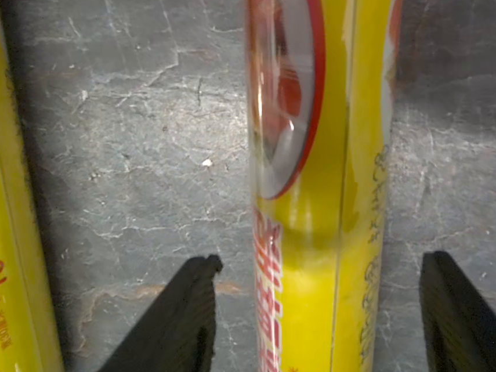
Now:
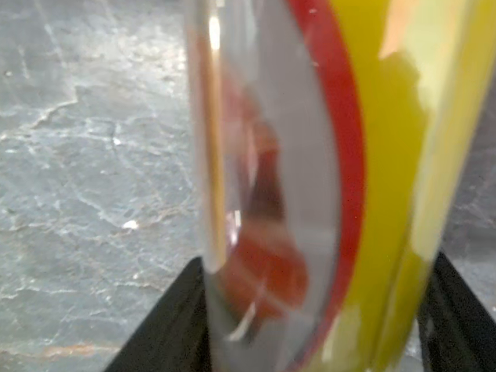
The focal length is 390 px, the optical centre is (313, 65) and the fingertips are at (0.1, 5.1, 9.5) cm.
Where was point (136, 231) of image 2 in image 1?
[210, 168]
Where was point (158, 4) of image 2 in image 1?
out of view
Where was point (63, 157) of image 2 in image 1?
[165, 108]
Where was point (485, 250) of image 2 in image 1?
[469, 171]
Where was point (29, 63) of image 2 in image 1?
[151, 39]
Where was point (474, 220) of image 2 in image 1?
[456, 143]
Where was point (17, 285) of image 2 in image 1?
[122, 224]
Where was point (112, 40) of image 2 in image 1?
[202, 19]
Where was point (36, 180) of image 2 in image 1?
[146, 128]
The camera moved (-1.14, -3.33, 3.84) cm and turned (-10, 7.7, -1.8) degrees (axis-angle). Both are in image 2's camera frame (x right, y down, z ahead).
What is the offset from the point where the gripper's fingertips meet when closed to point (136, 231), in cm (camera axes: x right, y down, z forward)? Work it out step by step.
Same point in image 1: (210, 168)
Lens distortion: small
Corrected for the turn = (210, 168) rotated by (10, -7.7, 1.8) degrees = (153, 97)
Disparity in y = 97 - 231 = -134 px
Pixels from centre = 97 - 65 = 32 px
Depth = (focal length * move down - pixels from centre * move ahead) / disparity = (390 * (-3.33) - 32 * 3.84) / (-134) = (-1298.7 - 122.88) / (-134) = -1421.58 / (-134) = 10.6 cm
Right of the camera: about -4.8 cm
Down from the camera: about 4.2 cm
From the fingertips = (right, down, depth) - fingertips = (-4.8, 4.2, 10.6) - (0.1, 5.1, 9.5) = (-4.9, -0.9, 1.1) cm
Between the fingers? maybe
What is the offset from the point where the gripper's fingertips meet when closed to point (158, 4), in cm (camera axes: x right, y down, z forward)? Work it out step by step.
Same point in image 1: out of view, so can't triangulate
Depth by eye: about 7.7 cm
Right of the camera = (x - centre x) * depth / focal length = (158 - 313) * 7.7 / 390 = -3.1 cm
Down from the camera = (y - centre y) * depth / focal length = (4 - 65) * 7.7 / 390 = -1.2 cm
From the fingertips = (right, down, depth) - fingertips = (-3.1, -1.2, 7.7) - (0.1, 5.1, 9.5) = (-3.2, -6.3, -1.8) cm
Between the fingers? no
